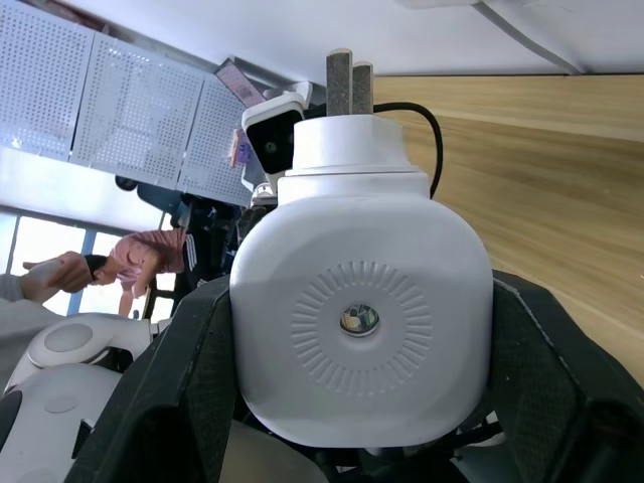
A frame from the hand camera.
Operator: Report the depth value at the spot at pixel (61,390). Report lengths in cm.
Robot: Looks like 26.7 cm.
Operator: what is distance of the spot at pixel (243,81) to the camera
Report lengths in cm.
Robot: Maybe 119.0 cm.
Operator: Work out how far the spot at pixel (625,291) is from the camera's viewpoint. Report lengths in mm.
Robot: 297 mm from the camera.
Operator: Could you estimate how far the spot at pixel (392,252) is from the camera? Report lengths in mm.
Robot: Its depth is about 79 mm.
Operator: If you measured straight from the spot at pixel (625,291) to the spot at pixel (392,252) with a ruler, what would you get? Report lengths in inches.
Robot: About 12.2 in apart.
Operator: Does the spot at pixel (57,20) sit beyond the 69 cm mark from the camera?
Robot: Yes
